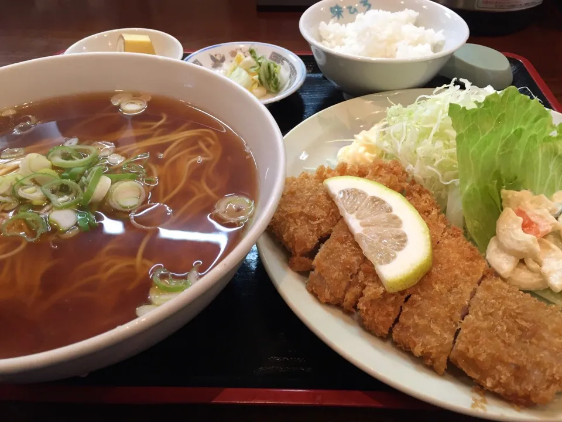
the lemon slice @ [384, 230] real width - 1.3 inches
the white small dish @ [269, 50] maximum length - 3.7 inches
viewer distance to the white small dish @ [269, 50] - 17.2 inches
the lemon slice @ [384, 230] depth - 10.7 inches
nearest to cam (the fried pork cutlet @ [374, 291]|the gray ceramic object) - The fried pork cutlet
